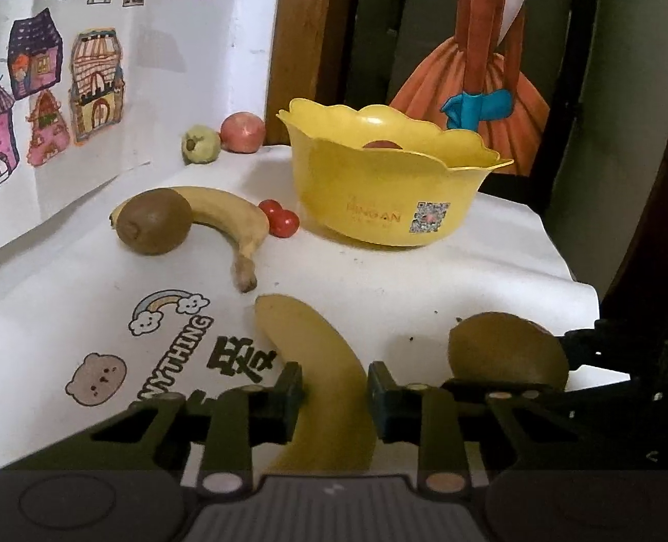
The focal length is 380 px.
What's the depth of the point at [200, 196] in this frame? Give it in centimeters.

Around 32.1 centimeters

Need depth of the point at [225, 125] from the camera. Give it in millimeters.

Around 514 millimeters

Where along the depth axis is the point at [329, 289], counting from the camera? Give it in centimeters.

Around 28.0 centimeters

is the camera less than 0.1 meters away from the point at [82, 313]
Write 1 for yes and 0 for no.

0

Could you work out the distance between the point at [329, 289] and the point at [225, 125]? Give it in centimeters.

Around 36.1 centimeters

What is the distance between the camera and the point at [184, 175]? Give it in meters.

Around 0.441 meters

